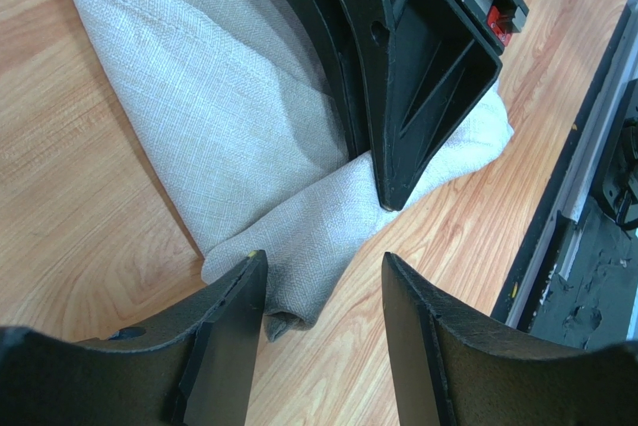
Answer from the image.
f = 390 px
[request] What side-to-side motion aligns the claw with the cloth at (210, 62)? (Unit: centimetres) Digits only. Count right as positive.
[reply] -5.1
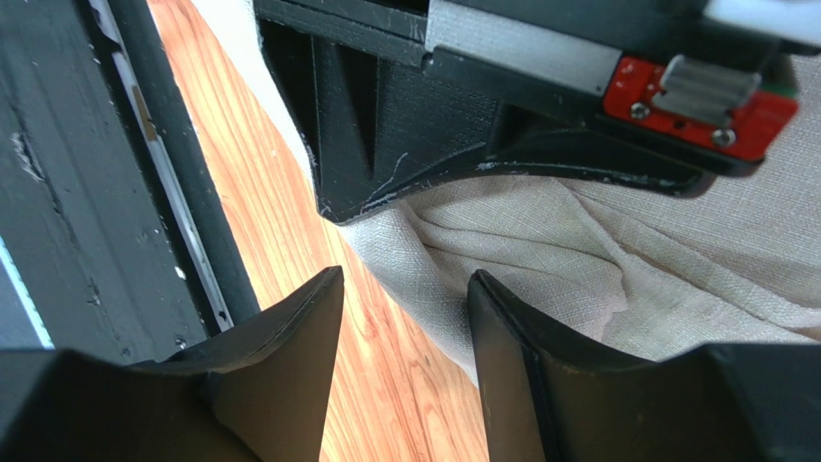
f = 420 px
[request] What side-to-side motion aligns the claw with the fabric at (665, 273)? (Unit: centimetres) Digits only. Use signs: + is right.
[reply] 9.8
